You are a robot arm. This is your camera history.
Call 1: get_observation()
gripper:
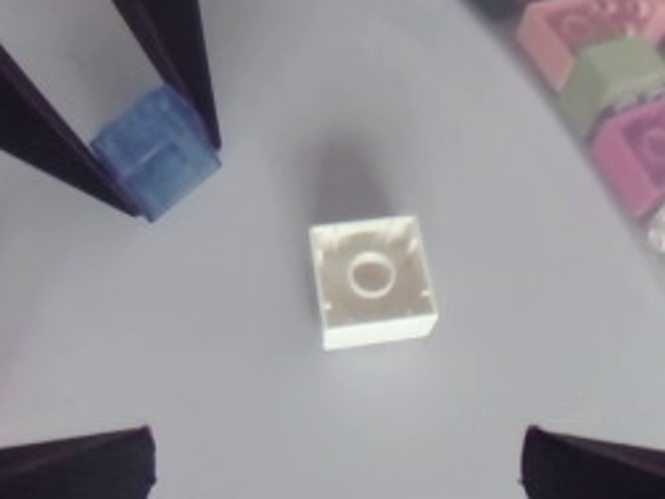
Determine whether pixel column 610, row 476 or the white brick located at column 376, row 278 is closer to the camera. pixel column 610, row 476
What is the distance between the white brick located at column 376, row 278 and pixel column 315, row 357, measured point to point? 32 millimetres
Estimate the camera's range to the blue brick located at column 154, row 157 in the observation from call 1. 175 millimetres
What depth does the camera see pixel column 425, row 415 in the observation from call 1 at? 171 millimetres
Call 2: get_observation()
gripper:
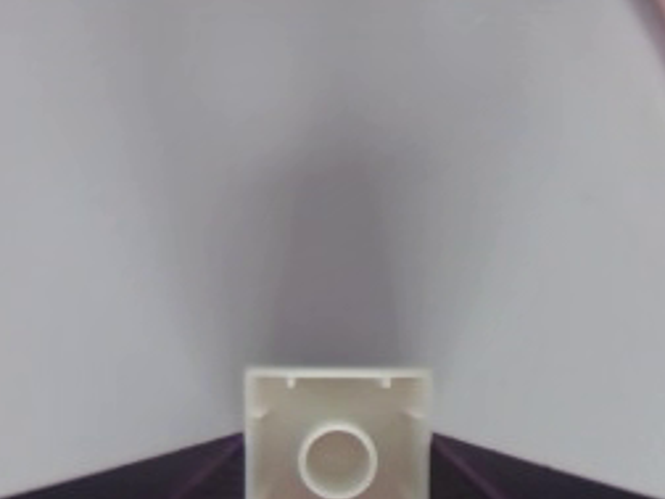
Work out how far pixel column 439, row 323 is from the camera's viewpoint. 124 millimetres
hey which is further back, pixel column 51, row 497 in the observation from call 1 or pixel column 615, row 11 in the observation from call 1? pixel column 615, row 11 in the observation from call 1
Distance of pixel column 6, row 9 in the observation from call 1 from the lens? 242 millimetres
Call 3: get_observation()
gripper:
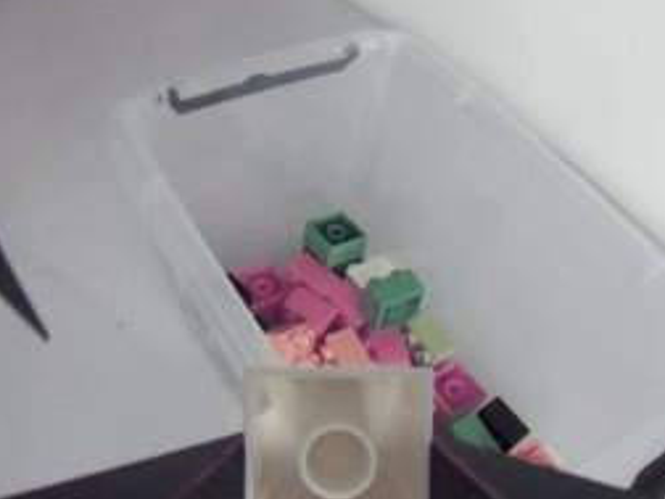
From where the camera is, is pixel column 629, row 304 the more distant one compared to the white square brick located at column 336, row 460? yes
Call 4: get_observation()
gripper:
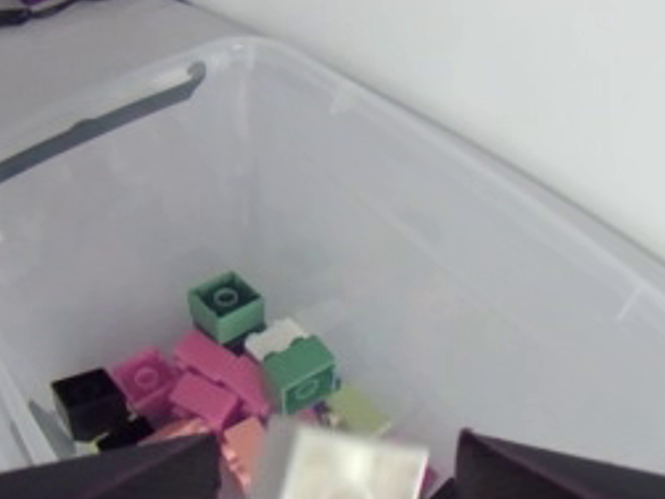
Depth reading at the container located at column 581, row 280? 186 millimetres
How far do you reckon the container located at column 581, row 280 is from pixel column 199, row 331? 219 millimetres
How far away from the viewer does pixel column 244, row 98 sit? 282 millimetres
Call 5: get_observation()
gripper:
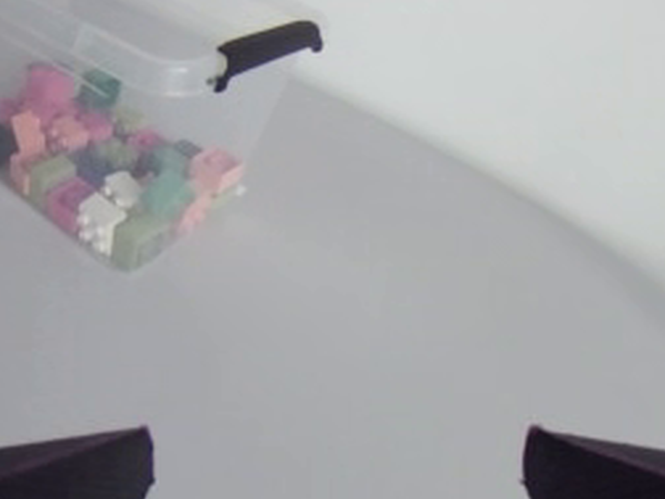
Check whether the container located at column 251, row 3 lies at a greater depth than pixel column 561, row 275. no
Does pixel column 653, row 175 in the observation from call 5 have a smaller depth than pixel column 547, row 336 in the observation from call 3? no
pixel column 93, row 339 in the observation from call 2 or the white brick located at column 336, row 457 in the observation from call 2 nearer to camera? the white brick located at column 336, row 457 in the observation from call 2
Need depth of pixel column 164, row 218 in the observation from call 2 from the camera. 128 millimetres
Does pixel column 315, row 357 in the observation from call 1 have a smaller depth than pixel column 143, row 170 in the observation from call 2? no
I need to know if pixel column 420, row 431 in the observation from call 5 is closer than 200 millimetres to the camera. no
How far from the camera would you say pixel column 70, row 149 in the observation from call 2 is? 132 millimetres
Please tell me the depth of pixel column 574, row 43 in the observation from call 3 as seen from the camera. 529 millimetres
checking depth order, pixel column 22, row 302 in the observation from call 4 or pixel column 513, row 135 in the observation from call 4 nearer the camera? pixel column 22, row 302 in the observation from call 4
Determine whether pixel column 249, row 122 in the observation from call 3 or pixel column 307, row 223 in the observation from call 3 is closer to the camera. pixel column 249, row 122 in the observation from call 3
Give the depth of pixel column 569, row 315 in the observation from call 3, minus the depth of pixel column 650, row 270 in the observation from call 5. -415 millimetres
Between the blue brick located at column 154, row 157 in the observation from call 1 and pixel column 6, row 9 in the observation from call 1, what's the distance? 152 millimetres
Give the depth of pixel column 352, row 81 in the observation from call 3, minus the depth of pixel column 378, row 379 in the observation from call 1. 178 millimetres
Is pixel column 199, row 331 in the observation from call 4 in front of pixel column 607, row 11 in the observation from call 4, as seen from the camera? yes
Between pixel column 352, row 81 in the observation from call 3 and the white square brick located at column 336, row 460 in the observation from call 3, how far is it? 288 millimetres
